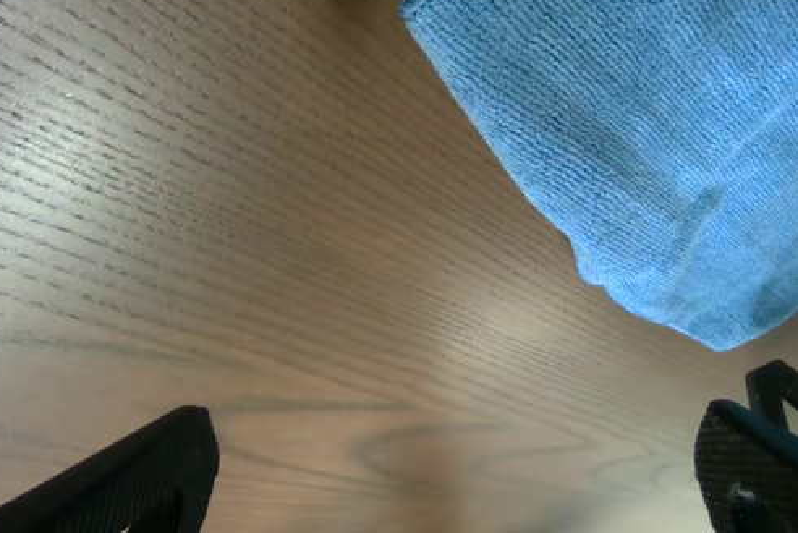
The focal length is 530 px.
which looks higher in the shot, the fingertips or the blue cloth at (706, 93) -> the blue cloth at (706, 93)
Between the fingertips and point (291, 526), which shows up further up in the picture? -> the fingertips
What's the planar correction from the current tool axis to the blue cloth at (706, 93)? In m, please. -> right by 0.086 metres, then up by 0.041 metres
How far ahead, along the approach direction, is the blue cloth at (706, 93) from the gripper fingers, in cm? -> 10.6 centimetres
